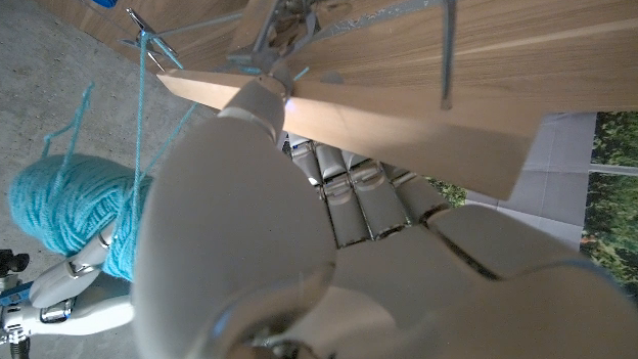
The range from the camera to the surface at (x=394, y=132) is 3.7 inches.
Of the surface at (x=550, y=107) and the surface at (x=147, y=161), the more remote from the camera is the surface at (x=147, y=161).
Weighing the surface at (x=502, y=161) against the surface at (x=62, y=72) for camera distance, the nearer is the surface at (x=502, y=161).
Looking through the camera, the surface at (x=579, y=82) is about 13.5 inches away.
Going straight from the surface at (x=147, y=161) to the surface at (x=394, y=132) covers 42.7 inches.
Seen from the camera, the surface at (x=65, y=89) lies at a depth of 28.1 inches.
